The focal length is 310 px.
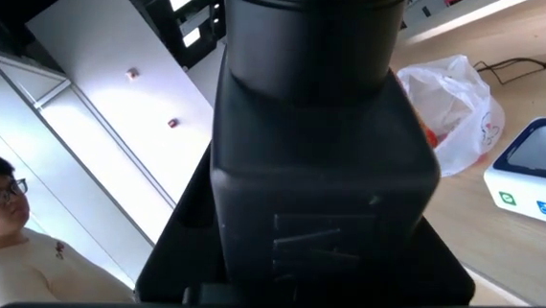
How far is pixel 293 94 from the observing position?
6.1cm

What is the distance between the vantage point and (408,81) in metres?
0.699

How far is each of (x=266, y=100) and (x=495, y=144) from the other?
0.580 metres

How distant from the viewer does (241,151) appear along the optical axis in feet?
0.178

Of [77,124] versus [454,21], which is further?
[77,124]

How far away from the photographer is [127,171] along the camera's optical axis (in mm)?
3076

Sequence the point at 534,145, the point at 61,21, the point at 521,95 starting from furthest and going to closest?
the point at 61,21 > the point at 521,95 > the point at 534,145

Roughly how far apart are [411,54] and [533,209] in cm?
76.1

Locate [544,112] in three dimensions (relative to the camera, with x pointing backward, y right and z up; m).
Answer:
(-0.502, 0.430, 0.066)

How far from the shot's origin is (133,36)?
3095 mm

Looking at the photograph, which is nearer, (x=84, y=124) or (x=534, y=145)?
(x=534, y=145)

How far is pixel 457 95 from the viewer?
1.904 ft

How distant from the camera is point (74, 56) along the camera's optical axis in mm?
2998

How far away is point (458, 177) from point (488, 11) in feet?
1.071

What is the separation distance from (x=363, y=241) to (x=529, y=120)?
0.600 meters

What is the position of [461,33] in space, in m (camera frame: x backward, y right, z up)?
(-0.782, 0.470, 0.302)

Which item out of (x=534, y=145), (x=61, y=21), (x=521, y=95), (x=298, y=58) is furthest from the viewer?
(x=61, y=21)

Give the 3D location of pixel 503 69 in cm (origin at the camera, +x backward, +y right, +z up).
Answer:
(-70.4, 51.5, 18.9)

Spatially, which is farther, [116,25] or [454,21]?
[116,25]

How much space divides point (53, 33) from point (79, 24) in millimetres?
258

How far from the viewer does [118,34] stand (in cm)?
305.9

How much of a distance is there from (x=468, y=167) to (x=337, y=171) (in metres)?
0.553

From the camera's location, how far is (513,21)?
65.3 centimetres
